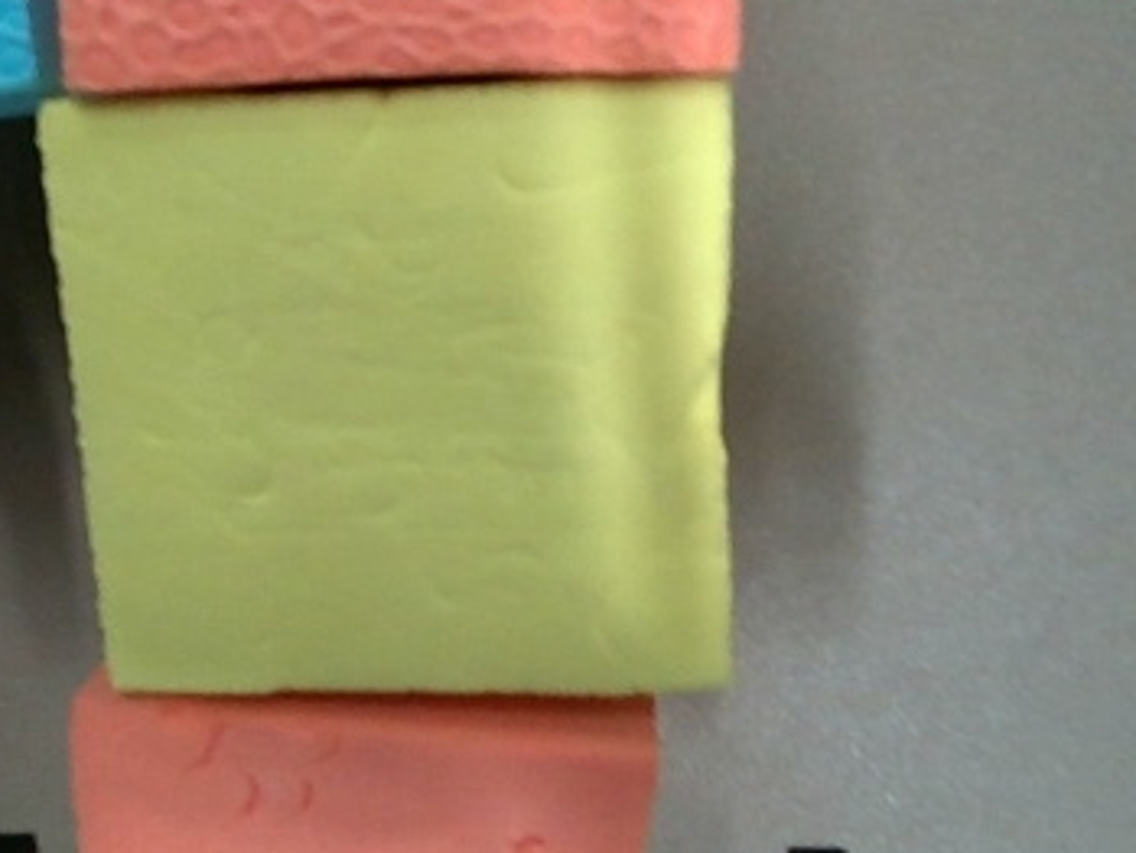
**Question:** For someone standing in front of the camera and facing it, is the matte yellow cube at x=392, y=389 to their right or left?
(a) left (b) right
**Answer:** (b)

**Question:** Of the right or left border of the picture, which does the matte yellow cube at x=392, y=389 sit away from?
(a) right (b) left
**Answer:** (a)

